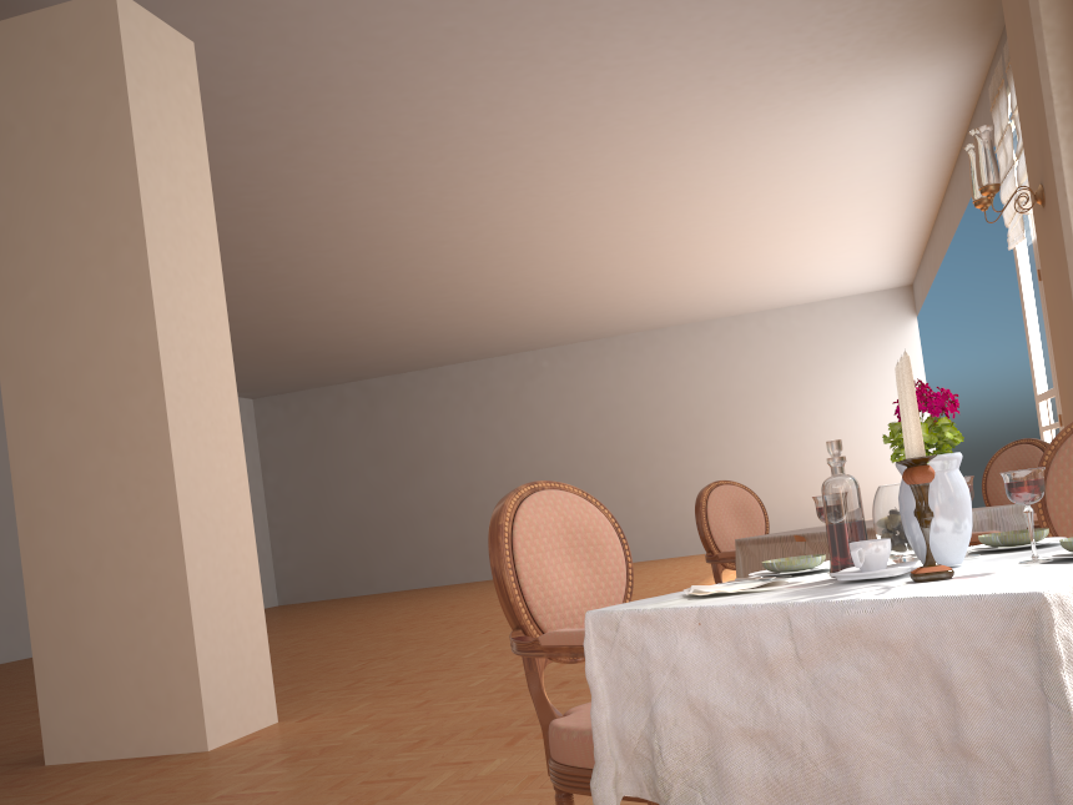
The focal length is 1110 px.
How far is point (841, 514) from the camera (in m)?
1.775
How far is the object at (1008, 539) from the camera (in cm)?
195.6
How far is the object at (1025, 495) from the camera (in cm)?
160.5
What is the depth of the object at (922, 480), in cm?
158.1
